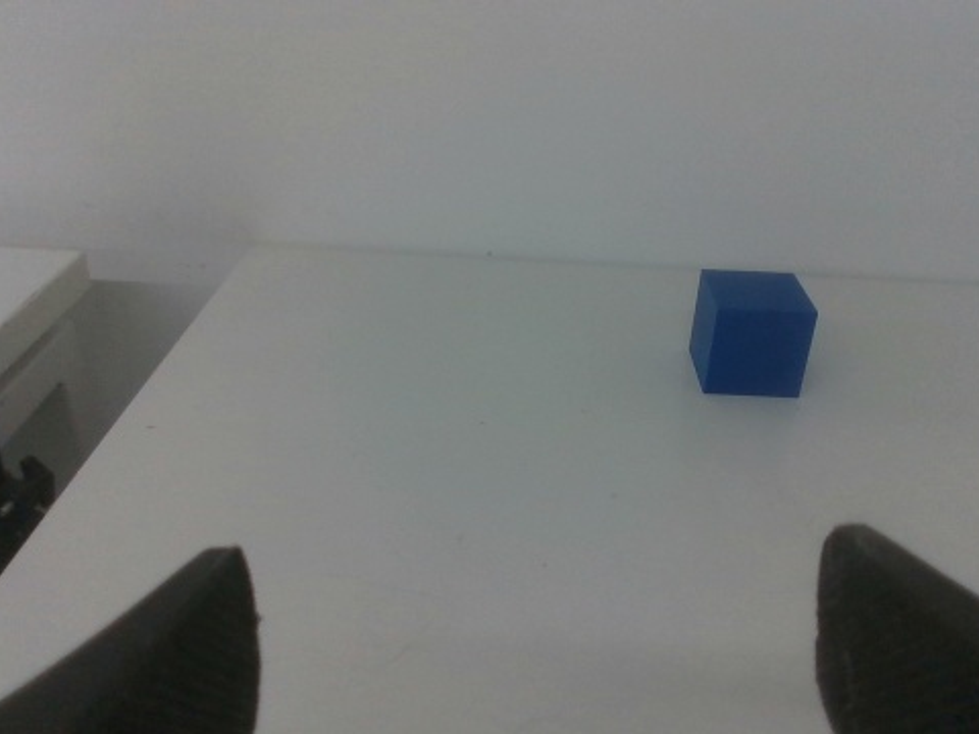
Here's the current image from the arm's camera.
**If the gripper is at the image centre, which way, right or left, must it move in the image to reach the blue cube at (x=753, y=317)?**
right

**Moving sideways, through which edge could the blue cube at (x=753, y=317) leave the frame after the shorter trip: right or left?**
right

